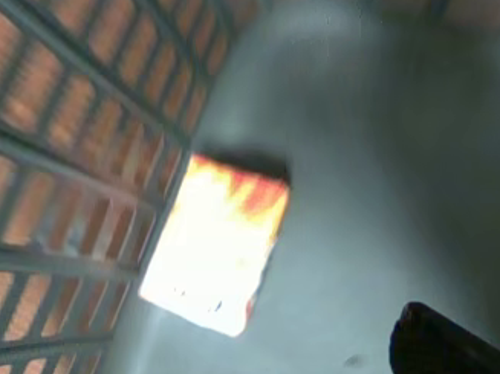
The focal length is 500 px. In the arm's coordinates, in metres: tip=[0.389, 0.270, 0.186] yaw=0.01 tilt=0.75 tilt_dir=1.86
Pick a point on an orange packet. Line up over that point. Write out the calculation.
Orange packet: pixel (214, 246)
Spot straight below the gripper: (269, 306)
Gap right in the image ≈ -0.024 m
Gap up in the image ≈ 0.027 m
Image right, in the arm's axes = (cos(yaw), sin(yaw)) = (cos(0.01), sin(0.01)) = (1.000, 0.010)
Image up, in the arm's axes = (-sin(yaw), cos(yaw)) = (-0.010, 1.000)
Move = gap right × image right + gap up × image up = -0.024 × (1.000, 0.010) + 0.027 × (-0.010, 1.000) = (-0.024, 0.027) m
New position = tip + move = (0.389, 0.270) + (-0.024, 0.027) = (0.365, 0.297) m
Distance to move = √((-0.024)² + 0.027²) = 0.036 m
Already lined up (within 0.02 m)? 0.036 ≥ 0.02, so no
